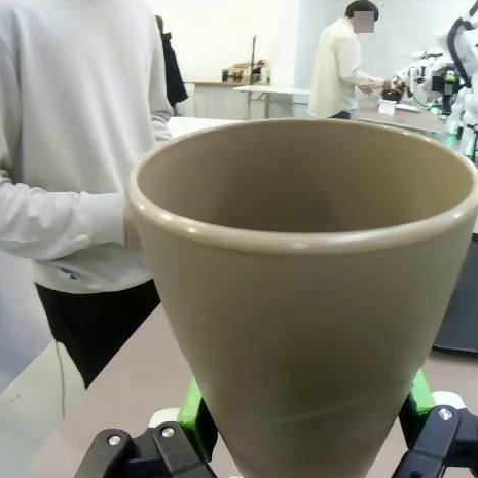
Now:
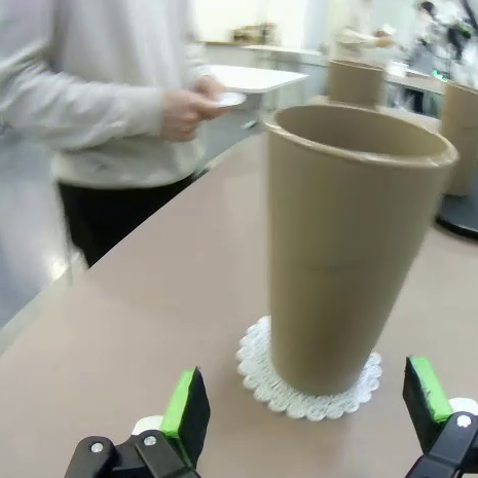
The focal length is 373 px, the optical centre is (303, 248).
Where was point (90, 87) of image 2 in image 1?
[51, 199]
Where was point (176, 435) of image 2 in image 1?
on the gripper
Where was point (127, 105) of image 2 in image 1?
[88, 218]
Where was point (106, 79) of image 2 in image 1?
[66, 183]
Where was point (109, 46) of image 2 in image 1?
[66, 151]
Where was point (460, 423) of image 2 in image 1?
on the gripper
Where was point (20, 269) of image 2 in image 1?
[18, 329]
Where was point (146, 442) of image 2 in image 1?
on the gripper
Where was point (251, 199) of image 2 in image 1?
hidden
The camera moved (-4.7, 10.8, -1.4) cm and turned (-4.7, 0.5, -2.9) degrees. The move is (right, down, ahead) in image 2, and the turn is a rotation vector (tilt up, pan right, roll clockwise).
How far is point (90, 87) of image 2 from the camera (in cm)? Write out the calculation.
Match in image 1: (51, 199)
Lens distortion: too large to triangulate
Estimated depth ≈ 43.7 cm
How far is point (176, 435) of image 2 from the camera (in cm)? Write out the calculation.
Match in image 1: it moves with the camera, so can't triangulate
Estimated depth ≈ 9.2 cm
